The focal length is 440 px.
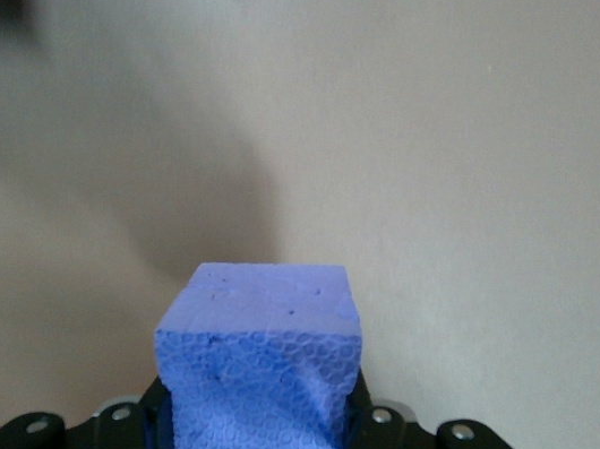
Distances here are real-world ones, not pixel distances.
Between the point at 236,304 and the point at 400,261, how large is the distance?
0.15 meters

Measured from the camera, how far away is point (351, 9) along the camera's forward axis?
0.24 meters

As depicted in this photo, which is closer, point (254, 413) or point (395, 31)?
point (254, 413)

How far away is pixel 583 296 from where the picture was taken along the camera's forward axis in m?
0.28

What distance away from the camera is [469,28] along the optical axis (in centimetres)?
24.1

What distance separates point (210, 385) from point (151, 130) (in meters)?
0.16

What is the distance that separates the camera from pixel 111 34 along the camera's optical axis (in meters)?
0.23

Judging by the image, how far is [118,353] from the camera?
266mm

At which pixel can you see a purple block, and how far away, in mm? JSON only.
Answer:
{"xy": [262, 379], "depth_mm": 124}

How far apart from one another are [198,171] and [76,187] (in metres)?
0.07

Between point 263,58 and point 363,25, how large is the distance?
57 mm

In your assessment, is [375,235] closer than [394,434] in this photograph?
No

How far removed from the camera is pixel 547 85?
0.25 m

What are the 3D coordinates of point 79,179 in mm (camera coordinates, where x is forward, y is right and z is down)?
(245, -125, -26)

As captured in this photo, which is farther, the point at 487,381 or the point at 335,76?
the point at 487,381

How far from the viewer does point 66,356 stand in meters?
0.27

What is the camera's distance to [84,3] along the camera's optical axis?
8.94 inches

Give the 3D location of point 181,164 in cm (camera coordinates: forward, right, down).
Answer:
(24.6, -6.7, -3.4)
